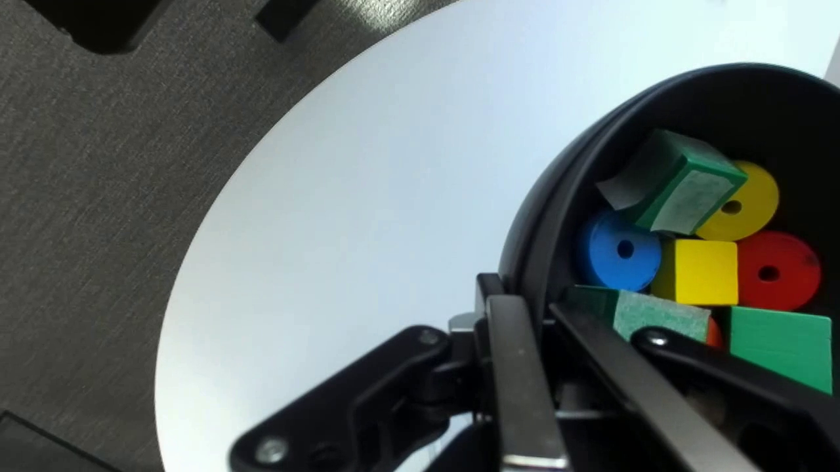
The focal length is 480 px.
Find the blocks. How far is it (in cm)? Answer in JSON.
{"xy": [706, 272], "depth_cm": 18.3}
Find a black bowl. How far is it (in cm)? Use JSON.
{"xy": [780, 112], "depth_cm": 17.2}
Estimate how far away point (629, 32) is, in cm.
40.8
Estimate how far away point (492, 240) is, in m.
0.466
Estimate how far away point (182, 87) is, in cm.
109.4
